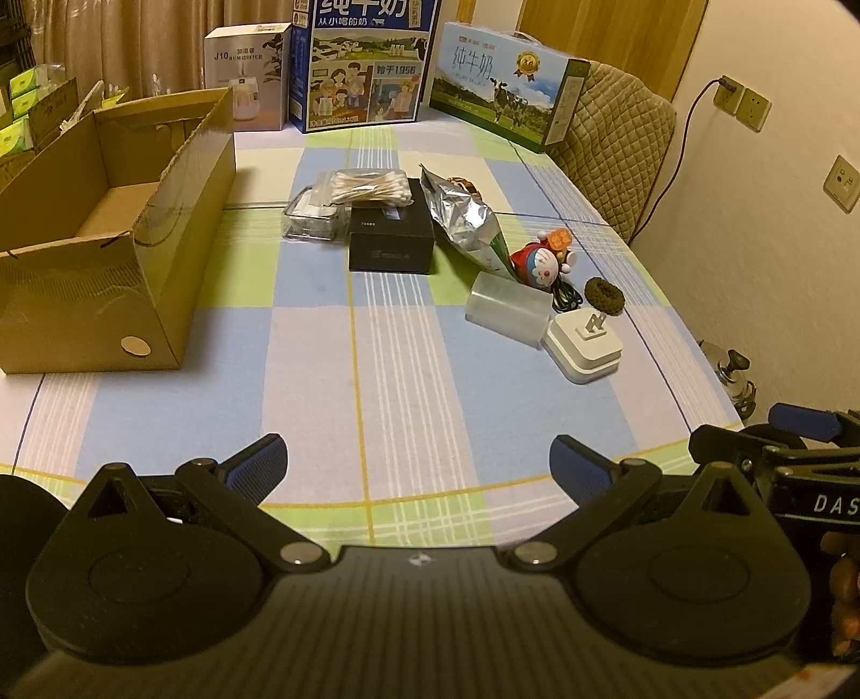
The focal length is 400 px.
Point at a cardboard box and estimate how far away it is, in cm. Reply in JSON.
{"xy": [112, 216], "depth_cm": 38.3}
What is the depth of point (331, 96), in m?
0.559
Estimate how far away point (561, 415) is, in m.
0.307
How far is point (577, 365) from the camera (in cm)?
32.3
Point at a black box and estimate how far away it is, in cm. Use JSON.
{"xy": [386, 239], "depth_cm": 36.1}
